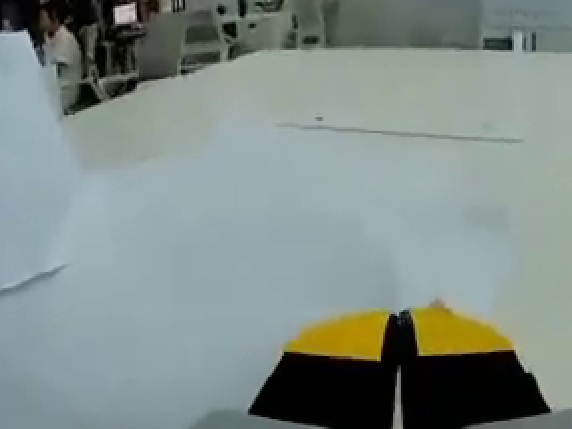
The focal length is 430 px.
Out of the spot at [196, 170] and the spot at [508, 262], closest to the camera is the spot at [508, 262].
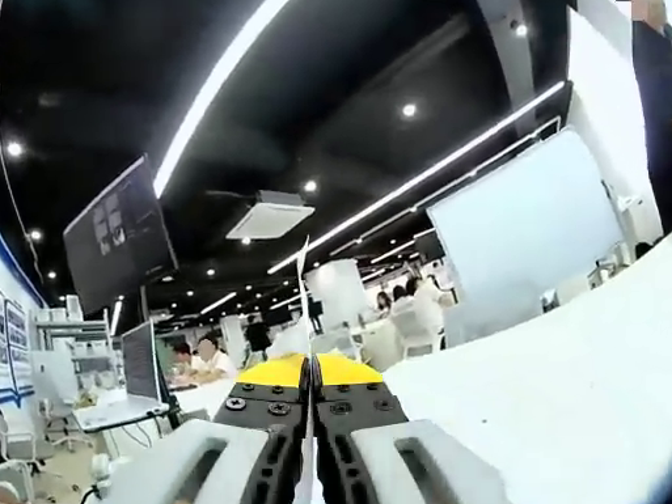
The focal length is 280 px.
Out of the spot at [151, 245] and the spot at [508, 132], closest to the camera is the spot at [151, 245].
